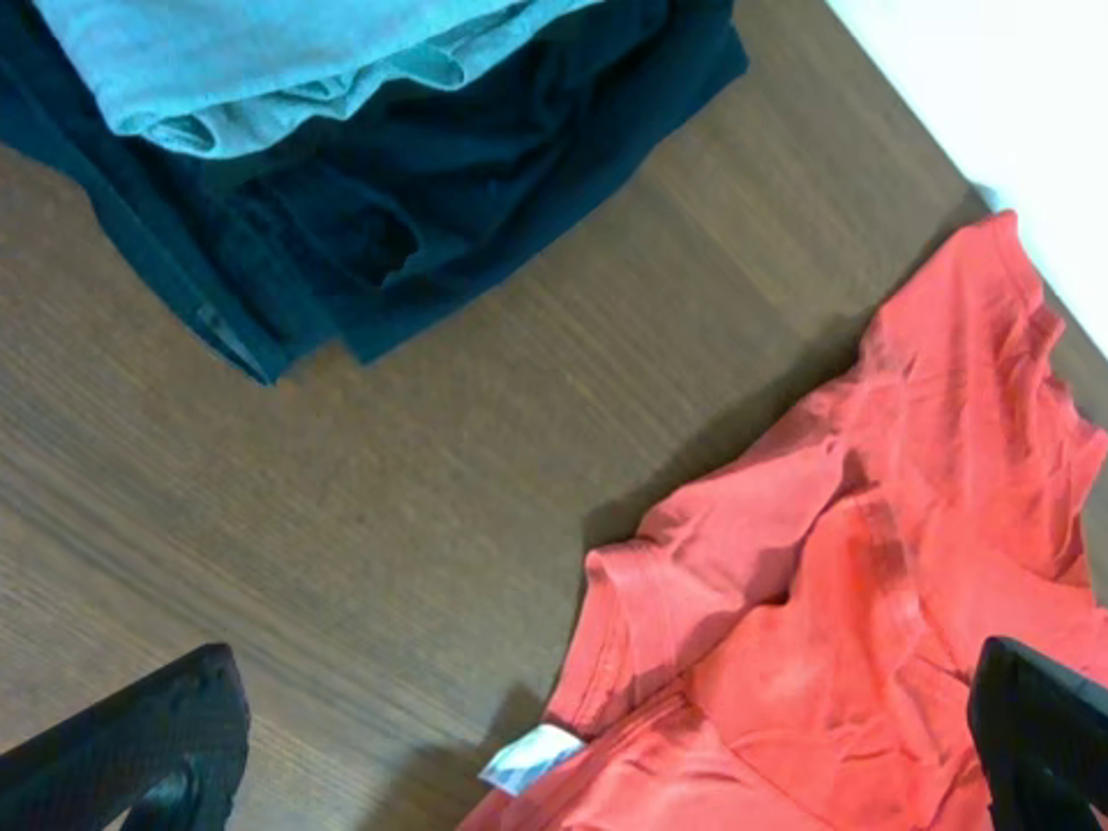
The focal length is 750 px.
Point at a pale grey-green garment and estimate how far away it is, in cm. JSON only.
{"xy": [208, 72], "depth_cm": 21.7}
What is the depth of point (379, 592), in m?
0.300
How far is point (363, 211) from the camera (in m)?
0.265
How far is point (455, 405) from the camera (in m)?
0.314
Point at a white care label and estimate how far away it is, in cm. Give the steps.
Pixel: (548, 746)
Edge pixels: (493, 784), (564, 732)
Apparent span = sqrt((564 - 493)**2 + (784 - 732)**2) = 88 px
Real span ~ 3.6 cm
Depth = focal length * real span / apparent span = 750 * 3.6 / 88 = 30.7 cm
